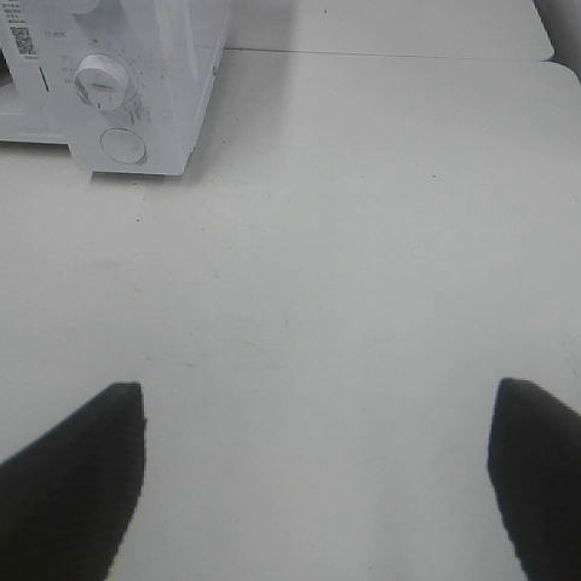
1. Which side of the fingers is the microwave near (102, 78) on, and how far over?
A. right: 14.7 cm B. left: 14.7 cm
B. left: 14.7 cm
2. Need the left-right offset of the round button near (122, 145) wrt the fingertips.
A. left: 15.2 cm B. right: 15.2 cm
A. left: 15.2 cm
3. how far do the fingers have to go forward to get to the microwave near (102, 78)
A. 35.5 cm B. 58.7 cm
A. 35.5 cm
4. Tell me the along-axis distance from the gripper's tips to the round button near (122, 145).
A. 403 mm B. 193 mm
A. 403 mm
